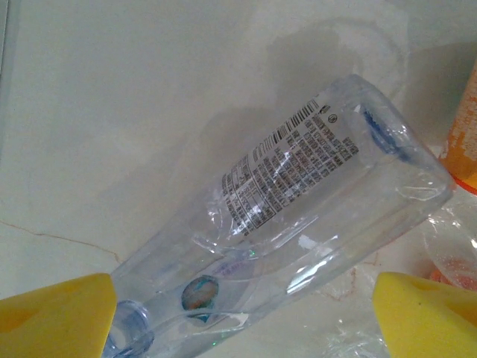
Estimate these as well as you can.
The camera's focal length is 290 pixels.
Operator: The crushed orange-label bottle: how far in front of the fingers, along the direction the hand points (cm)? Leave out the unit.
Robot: 1.9
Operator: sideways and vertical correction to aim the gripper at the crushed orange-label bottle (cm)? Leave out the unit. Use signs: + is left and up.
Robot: (-6.9, 3.9)
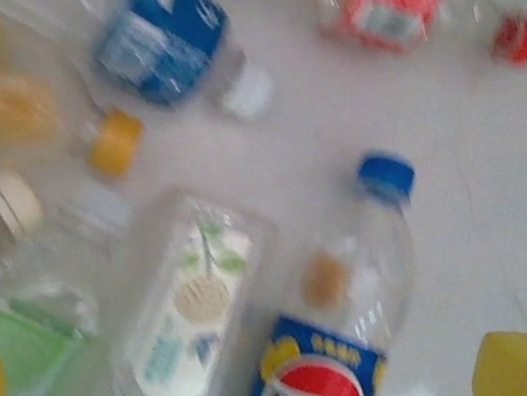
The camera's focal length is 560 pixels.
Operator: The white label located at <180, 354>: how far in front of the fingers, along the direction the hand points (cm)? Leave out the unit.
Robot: 10.4
